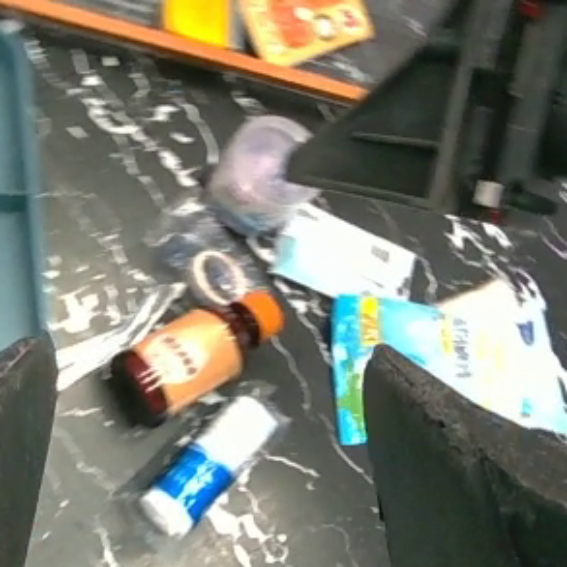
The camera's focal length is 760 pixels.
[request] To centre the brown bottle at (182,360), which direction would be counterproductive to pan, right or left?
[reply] Right.
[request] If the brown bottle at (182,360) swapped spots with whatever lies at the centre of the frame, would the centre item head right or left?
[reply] Left.
